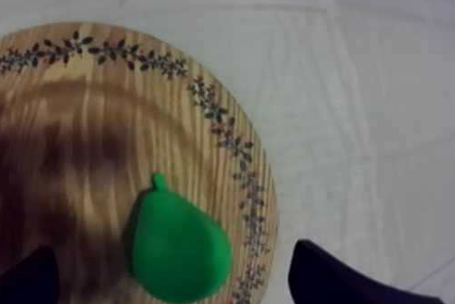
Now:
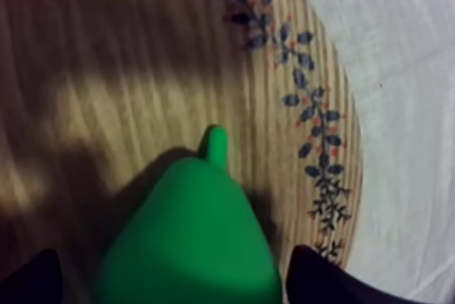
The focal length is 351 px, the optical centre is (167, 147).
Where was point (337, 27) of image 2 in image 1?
[270, 144]
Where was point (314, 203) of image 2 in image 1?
[246, 236]
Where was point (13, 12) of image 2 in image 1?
[107, 105]
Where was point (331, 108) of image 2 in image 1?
[259, 184]
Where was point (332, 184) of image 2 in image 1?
[258, 227]
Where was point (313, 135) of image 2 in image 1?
[247, 197]
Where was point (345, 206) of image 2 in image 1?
[266, 243]
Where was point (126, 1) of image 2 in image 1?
[162, 114]
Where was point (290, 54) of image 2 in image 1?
[238, 153]
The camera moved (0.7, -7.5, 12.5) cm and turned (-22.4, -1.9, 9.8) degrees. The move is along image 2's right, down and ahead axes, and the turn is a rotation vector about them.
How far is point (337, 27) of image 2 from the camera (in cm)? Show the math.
Same point in image 1: (270, 144)
Lens distortion: too large to triangulate
Estimated depth ≈ 14.8 cm
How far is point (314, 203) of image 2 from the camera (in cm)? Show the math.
Same point in image 1: (246, 236)
Lens distortion: too large to triangulate
Estimated depth ≈ 15.3 cm
